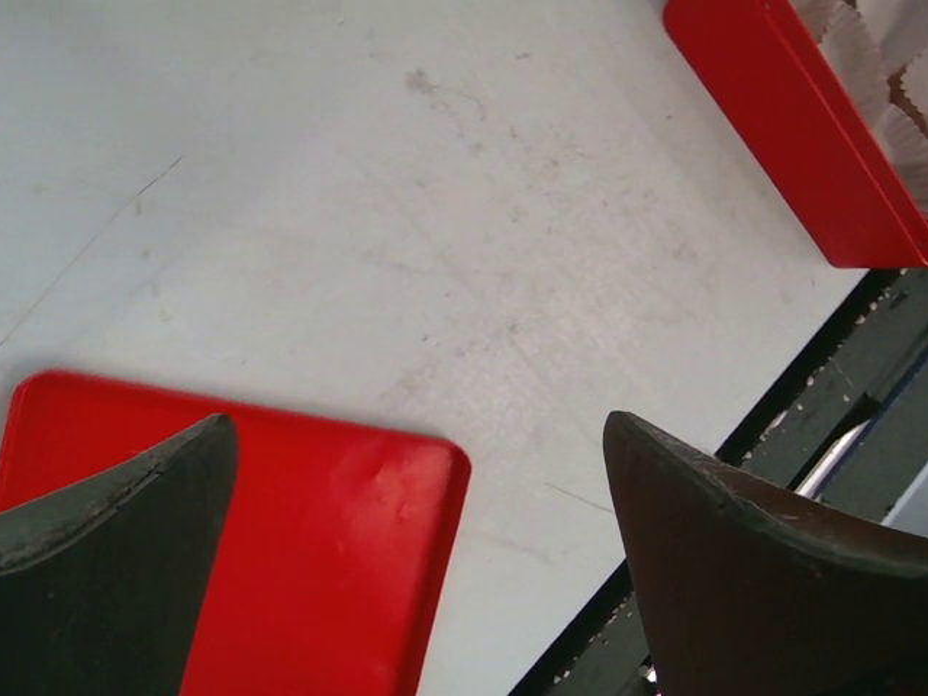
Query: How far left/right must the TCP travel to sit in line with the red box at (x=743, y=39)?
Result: right 15.5 centimeters
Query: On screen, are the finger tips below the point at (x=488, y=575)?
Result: no
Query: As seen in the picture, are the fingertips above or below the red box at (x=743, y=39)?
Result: below
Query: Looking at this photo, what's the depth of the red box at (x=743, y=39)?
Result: 29.9 centimeters
